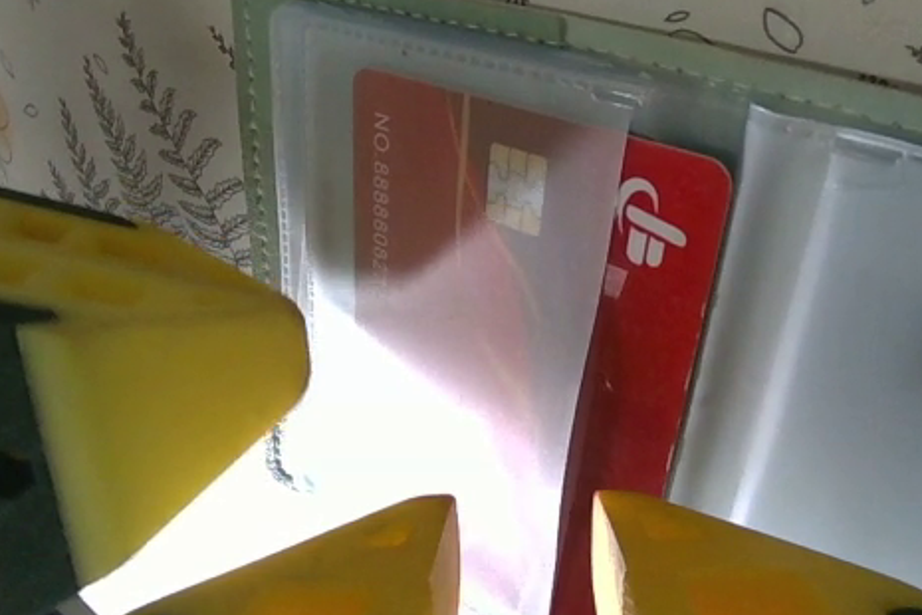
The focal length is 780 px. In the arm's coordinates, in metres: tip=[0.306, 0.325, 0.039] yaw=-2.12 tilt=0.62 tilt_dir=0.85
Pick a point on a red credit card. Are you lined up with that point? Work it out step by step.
Red credit card: pixel (641, 356)
Spot straight below the gripper: (613, 442)
Error right in the image: about 0.004 m
Error up in the image: about 0.015 m
Image right, in the arm's axes = (cos(yaw), sin(yaw)) = (cos(-2.12), sin(-2.12)) = (-0.522, -0.853)
Image up, in the arm's axes = (-sin(yaw), cos(yaw)) = (0.853, -0.522)
Move = error right * image right + error up * image up = 0.004 * (-0.522, -0.853) + 0.015 * (0.853, -0.522) = (0.011, -0.011) m
New position = tip + move = (0.306, 0.325) + (0.011, -0.011) = (0.317, 0.314) m
Length of the move = sqrt(0.011^2 + (-0.011)^2) = 0.016 m
Lined up (within 0.02 m)? 0.016 < 0.02, so yes
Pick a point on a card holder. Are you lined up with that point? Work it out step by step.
Card holder: pixel (474, 18)
Spot straight below the gripper: (613, 442)
Error right in the image: about -0.023 m
Error up in the image: about 0.057 m
Image right, in the arm's axes = (cos(yaw), sin(yaw)) = (cos(-2.12), sin(-2.12)) = (-0.522, -0.853)
Image up, in the arm's axes = (-sin(yaw), cos(yaw)) = (0.853, -0.522)
Move = error right * image right + error up * image up = -0.023 * (-0.522, -0.853) + 0.057 * (0.853, -0.522) = (0.061, -0.010) m
New position = tip + move = (0.306, 0.325) + (0.061, -0.010) = (0.367, 0.315) m
Length of the move = sqrt(0.061^2 + (-0.010)^2) = 0.062 m
Lined up (within 0.02 m)? 0.062 >= 0.02, so no
